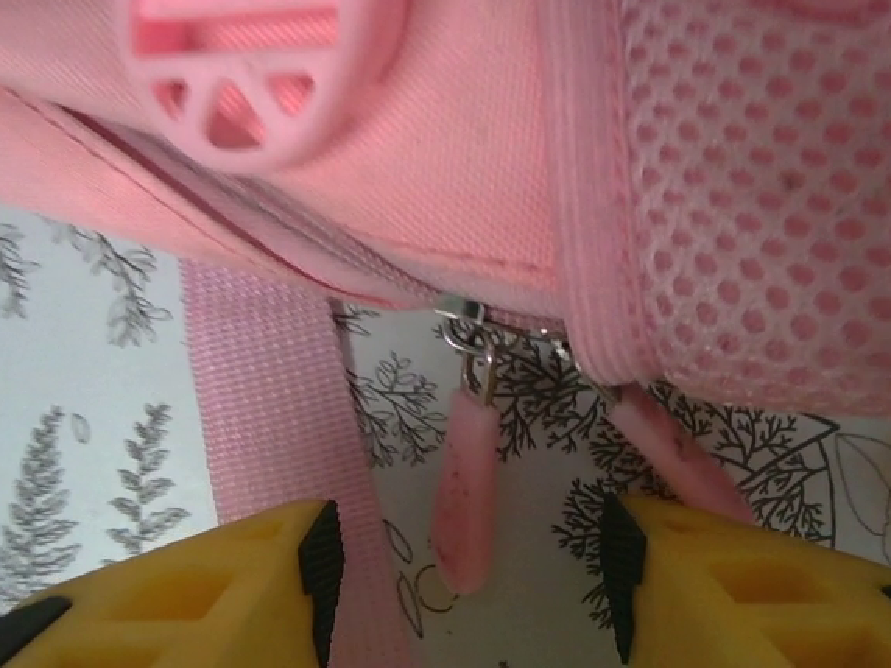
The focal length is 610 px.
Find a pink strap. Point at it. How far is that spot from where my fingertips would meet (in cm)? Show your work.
Where the fingertips would meet: at (471, 525), depth ≈ 9.3 cm
Pink strap: at (265, 390), depth ≈ 10.4 cm
Ahead = object depth - fingertip depth = 10.4 - 9.3 = 1.1 cm
Right of the fingertips ≈ -3.5 cm
Down from the fingertips ≈ -1.9 cm
Total distance = √(ahead² + right² + down²) = √(1.1² + (-3.5)² + (-1.9)²) = 4.1 cm
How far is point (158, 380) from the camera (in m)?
0.106
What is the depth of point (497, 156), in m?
0.064
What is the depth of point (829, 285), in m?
0.055
